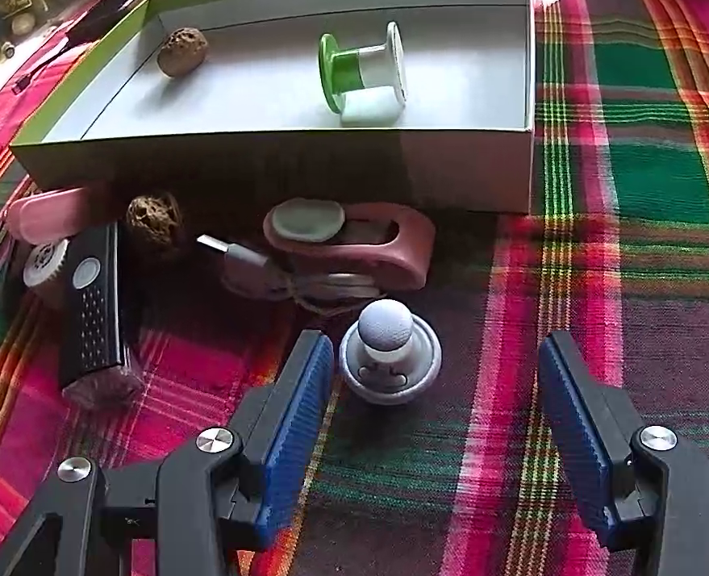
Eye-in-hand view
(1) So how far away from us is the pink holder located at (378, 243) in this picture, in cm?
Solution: 13.7 cm
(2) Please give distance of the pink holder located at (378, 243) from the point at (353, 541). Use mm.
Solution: 80 mm
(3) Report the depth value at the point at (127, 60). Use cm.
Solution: 26.4 cm
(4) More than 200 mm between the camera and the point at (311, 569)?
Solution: no
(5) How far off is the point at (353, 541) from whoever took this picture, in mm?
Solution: 114 mm
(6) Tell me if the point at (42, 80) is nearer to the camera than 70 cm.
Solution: yes
